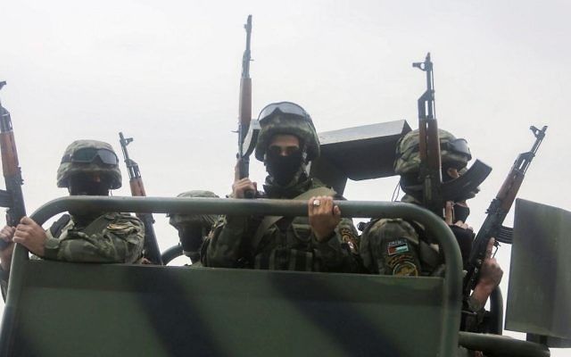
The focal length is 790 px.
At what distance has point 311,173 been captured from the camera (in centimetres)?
491

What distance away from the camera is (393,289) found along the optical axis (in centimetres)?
272

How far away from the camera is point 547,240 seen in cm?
339

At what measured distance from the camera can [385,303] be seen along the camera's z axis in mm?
2717

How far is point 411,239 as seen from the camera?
3469 mm

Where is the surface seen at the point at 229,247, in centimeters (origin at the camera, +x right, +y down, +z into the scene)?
(-25, 30, 348)

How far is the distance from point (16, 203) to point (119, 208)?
216cm

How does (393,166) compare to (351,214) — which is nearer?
(351,214)

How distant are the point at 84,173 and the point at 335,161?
5.07ft

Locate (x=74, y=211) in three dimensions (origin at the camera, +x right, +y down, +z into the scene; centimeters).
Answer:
(-79, 12, 297)

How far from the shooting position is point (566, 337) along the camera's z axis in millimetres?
3621

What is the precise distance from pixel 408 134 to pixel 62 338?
6.87 feet

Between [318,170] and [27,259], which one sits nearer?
[27,259]

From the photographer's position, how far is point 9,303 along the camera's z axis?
115 inches

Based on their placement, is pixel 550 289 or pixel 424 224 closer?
pixel 424 224

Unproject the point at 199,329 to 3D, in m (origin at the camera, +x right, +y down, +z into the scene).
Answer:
(-0.31, 0.54, 2.81)

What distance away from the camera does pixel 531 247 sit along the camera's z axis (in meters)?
3.32

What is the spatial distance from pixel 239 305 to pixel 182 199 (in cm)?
43

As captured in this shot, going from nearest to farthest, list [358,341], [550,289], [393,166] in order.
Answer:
[358,341] → [550,289] → [393,166]

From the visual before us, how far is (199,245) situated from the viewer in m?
5.75

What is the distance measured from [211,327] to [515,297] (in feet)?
4.44

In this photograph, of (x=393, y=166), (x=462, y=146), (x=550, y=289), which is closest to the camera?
(x=550, y=289)

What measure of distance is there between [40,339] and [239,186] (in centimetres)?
116
